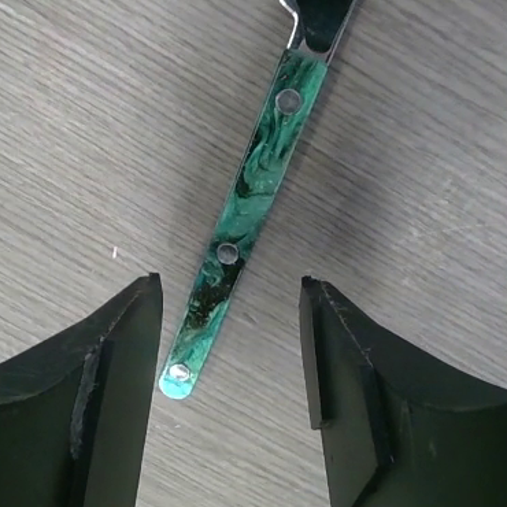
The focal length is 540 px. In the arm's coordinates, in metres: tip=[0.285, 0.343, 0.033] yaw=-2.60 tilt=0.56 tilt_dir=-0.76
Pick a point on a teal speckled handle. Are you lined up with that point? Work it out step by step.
Teal speckled handle: at (254, 196)
Going straight down, the gripper lands at: (237, 281)
Error right in the picture ≈ 0.004 m
Error up in the picture ≈ 0.027 m
Picture right, in the arm's axes = (cos(yaw), sin(yaw)) = (cos(-2.60), sin(-2.60)) = (-0.857, -0.516)
Picture up, in the arm's axes = (-sin(yaw), cos(yaw)) = (0.516, -0.857)
Move = error right × picture right + error up × picture up = 0.004 × (-0.857, -0.516) + 0.027 × (0.516, -0.857) = (0.011, -0.025) m
Goal = tip + move = (0.285, 0.343) + (0.011, -0.025) = (0.296, 0.318) m
Length of the move = √(0.011² + (-0.025)²) = 0.027 m
Lined up (within 0.02 m)? 0.027 ≥ 0.02, so no
